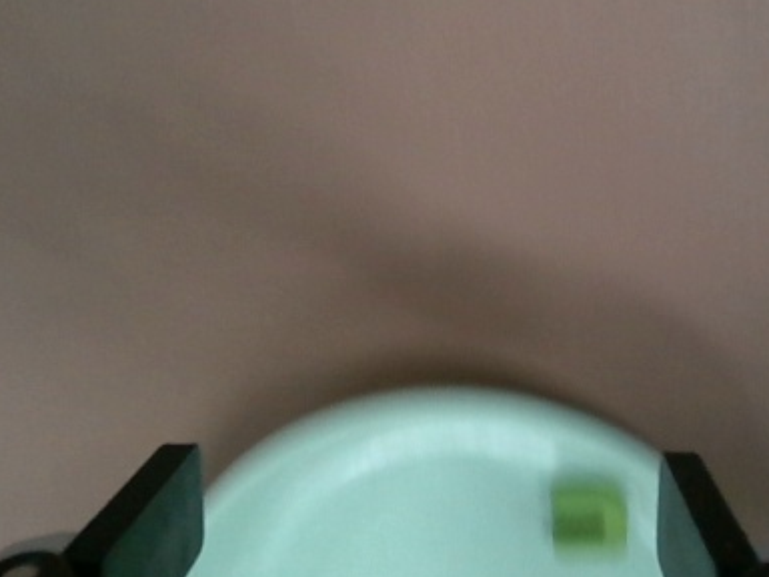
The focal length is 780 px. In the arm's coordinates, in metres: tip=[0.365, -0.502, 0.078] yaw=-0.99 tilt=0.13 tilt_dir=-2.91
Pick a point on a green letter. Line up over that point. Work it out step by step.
Green letter: at (585, 513)
Spot straight below the gripper: (458, 342)
Error right in the image ≈ 0.040 m
Error up in the image ≈ -0.055 m
Image right, in the arm's axes = (cos(yaw), sin(yaw)) = (cos(-0.99), sin(-0.99)) = (0.549, -0.836)
Image up, in the arm's axes = (-sin(yaw), cos(yaw)) = (0.836, 0.549)
Move = error right · image right + error up · image up = 0.040 · (0.549, -0.836) + (-0.055) · (0.836, 0.549) = (-0.024, -0.064) m
Target = tip + move = (0.365, -0.502) + (-0.024, -0.064) = (0.341, -0.566) m
Distance to move = √((-0.024)² + (-0.064)²) = 0.068 m
Lined up to begin with (within 0.02 m)? 0.068 ≥ 0.02, so no
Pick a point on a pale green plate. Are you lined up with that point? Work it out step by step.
Pale green plate: at (435, 509)
Spot straight below the gripper: (458, 342)
Error right in the image ≈ -0.008 m
Error up in the image ≈ -0.054 m
Image right, in the arm's axes = (cos(yaw), sin(yaw)) = (cos(-0.99), sin(-0.99)) = (0.549, -0.836)
Image up, in the arm's axes = (-sin(yaw), cos(yaw)) = (0.836, 0.549)
Move = error right · image right + error up · image up = -0.008 · (0.549, -0.836) + (-0.054) · (0.836, 0.549) = (-0.050, -0.023) m
Target = tip + move = (0.365, -0.502) + (-0.050, -0.023) = (0.315, -0.525) m
Distance to move = √((-0.050)² + (-0.023)²) = 0.055 m
Lined up (within 0.02 m)? 0.055 ≥ 0.02, so no
